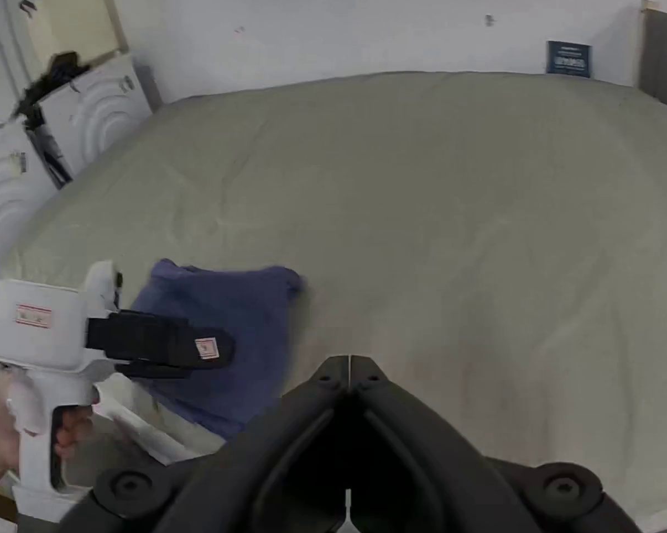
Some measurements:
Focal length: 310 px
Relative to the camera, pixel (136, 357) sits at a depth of 205 mm.
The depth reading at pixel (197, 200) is 559 mm.
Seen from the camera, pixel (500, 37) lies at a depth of 777 mm.
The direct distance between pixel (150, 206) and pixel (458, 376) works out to 630 mm.
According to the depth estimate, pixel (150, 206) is 584 mm from the camera.
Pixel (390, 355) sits 298 mm from the camera.
